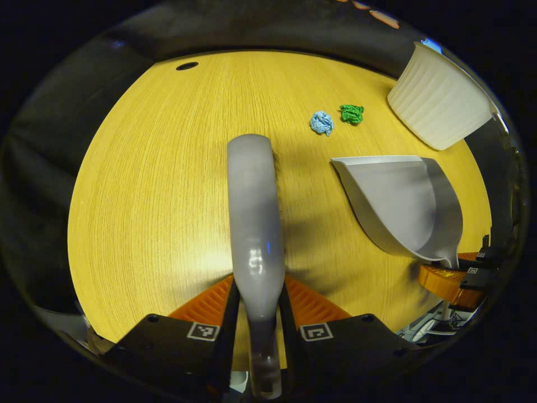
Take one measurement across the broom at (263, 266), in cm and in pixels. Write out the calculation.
Real size ≈ 3.6 cm
Edges: (233, 269), (284, 264)
Size in the image = sqrt((284 - 233)^2 + (269 - 264)^2) = 51 px
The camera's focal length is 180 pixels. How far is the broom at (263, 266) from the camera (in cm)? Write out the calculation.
Depth = focal length * real size / size in the image = 180 * 3.6 / 51 = 12.7 cm
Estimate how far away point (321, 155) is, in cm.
19.4
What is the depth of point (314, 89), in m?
0.234
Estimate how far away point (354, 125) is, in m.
0.216
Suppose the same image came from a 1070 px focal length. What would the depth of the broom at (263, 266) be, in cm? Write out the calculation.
Depth = focal length * real size / size in the image = 1070 * 3.6 / 51 = 75.5 cm
